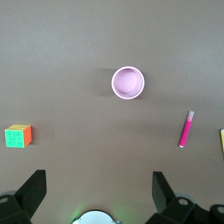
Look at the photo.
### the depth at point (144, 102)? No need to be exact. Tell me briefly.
Somewhere near 24 inches.

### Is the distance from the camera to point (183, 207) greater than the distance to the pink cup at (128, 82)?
no

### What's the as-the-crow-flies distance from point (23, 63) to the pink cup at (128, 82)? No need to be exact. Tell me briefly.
Looks like 14 inches.

